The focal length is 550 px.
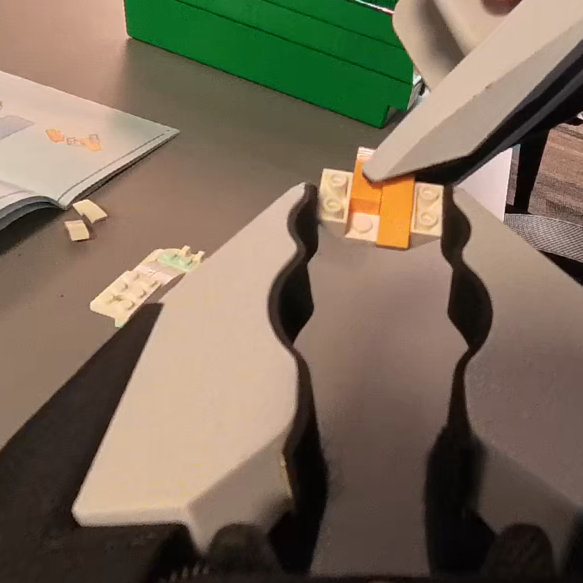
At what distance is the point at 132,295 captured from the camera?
0.263 metres

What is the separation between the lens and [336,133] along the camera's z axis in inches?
18.18

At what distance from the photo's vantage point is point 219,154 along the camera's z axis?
0.395m

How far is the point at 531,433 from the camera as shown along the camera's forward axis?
0.069 metres

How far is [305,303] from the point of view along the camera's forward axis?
0.107m

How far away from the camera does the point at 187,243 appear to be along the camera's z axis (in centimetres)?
31.1

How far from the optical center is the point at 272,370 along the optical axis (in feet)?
0.274
